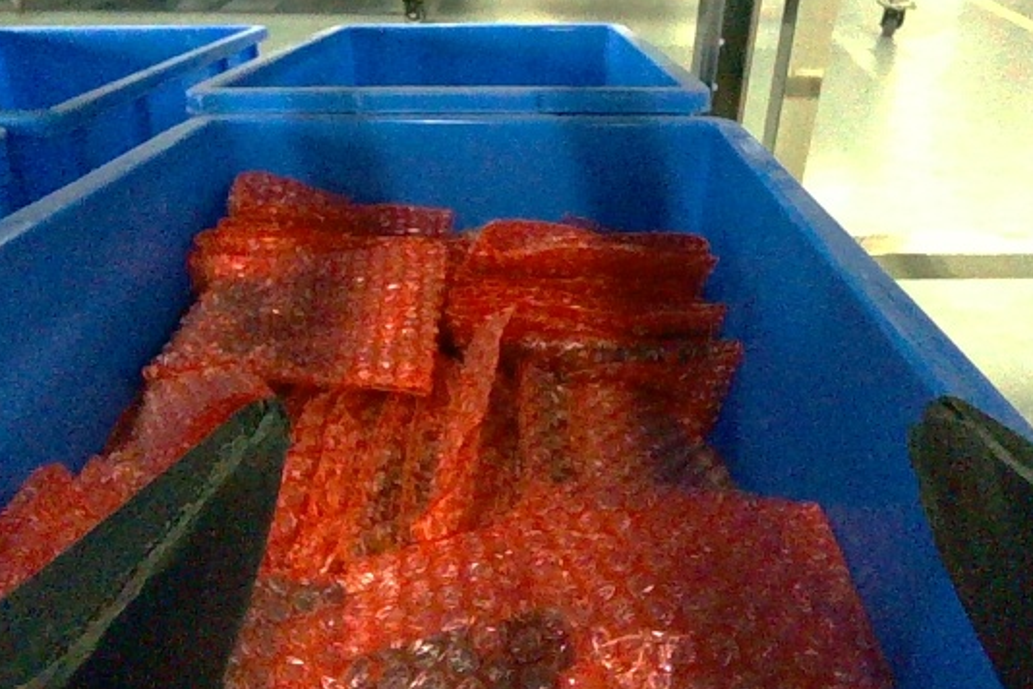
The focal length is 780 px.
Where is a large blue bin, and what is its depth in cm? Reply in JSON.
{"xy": [360, 68], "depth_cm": 93.2}
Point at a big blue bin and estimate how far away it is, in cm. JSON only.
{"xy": [86, 111], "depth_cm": 55.0}
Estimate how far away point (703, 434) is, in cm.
42.9
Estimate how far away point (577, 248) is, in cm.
42.5
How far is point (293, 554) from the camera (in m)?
0.264
